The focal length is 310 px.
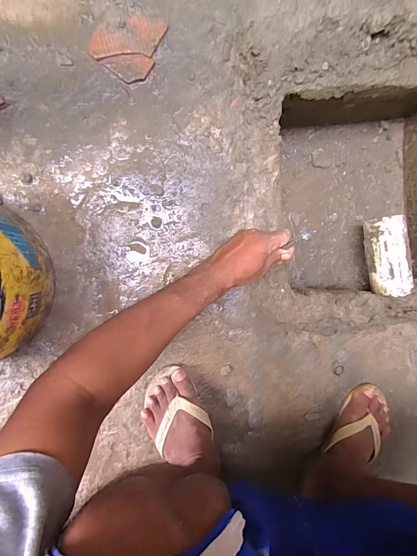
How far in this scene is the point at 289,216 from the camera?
785 millimetres

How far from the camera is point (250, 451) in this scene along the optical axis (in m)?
0.578

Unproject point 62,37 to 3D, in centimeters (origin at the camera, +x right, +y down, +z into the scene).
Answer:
(-23.6, -38.8, 49.3)

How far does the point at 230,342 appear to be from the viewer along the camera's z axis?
56.2 cm

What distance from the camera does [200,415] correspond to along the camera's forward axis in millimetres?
515

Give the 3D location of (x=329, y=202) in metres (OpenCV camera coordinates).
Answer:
(0.315, -0.196, 0.794)

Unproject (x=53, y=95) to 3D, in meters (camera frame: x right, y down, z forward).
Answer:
(-0.254, -0.298, 0.500)

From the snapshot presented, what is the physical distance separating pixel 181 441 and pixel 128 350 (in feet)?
0.855

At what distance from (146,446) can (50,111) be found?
0.598 m

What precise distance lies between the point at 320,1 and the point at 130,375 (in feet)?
2.167

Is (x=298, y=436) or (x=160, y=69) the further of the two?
(x=298, y=436)

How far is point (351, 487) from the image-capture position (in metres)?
0.557

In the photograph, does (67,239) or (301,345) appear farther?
(301,345)

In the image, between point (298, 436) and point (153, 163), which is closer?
point (153, 163)

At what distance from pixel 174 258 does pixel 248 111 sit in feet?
0.977

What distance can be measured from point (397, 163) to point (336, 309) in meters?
0.460

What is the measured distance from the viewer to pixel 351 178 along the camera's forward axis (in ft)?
2.609

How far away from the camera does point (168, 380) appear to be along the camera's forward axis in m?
0.532

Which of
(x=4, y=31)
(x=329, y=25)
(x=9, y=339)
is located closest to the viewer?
(x=9, y=339)

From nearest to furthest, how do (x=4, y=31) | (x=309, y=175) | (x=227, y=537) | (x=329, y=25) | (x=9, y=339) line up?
(x=227, y=537) → (x=9, y=339) → (x=4, y=31) → (x=329, y=25) → (x=309, y=175)

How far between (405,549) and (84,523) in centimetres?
38.3

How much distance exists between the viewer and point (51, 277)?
19.90 inches

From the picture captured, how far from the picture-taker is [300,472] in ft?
1.907
